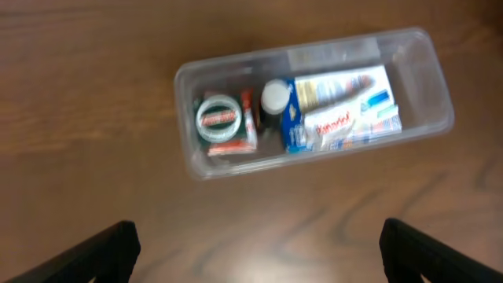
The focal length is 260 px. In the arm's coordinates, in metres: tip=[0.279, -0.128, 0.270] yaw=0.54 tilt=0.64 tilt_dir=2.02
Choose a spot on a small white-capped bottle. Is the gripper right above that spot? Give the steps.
Small white-capped bottle: at (274, 97)
Where the gripper would land: (239, 200)
Error right in the image ≈ 0.036 m
Error up in the image ≈ 0.117 m
Image right, in the arm's axes = (cos(yaw), sin(yaw)) = (cos(0.54), sin(0.54)) = (0.858, 0.514)
Image up, in the arm's axes = (-sin(yaw), cos(yaw)) = (-0.514, 0.858)
Move = error right × image right + error up × image up = 0.036 × (0.858, 0.514) + 0.117 × (-0.514, 0.858) = (-0.029, 0.119) m
Target = tip + move = (0.279, -0.128) + (-0.029, 0.119) = (0.250, -0.009) m
Distance to move = √((-0.029)² + 0.119²) = 0.122 m
Lined up (within 0.02 m)? 0.122 ≥ 0.02, so no
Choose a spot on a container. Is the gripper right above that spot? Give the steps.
Container: at (416, 47)
Where the gripper would land: (239, 200)
Error right in the image ≈ 0.231 m
Error up in the image ≈ 0.203 m
Image right, in the arm's axes = (cos(yaw), sin(yaw)) = (cos(0.54), sin(0.54)) = (0.858, 0.514)
Image up, in the arm's axes = (-sin(yaw), cos(yaw)) = (-0.514, 0.858)
Move = error right × image right + error up × image up = 0.231 × (0.858, 0.514) + 0.203 × (-0.514, 0.858) = (0.094, 0.293) m
Target = tip + move = (0.279, -0.128) + (0.094, 0.293) = (0.373, 0.165) m
Distance to move = √(0.094² + 0.293²) = 0.308 m
Lined up (within 0.02 m)? 0.308 ≥ 0.02, so no
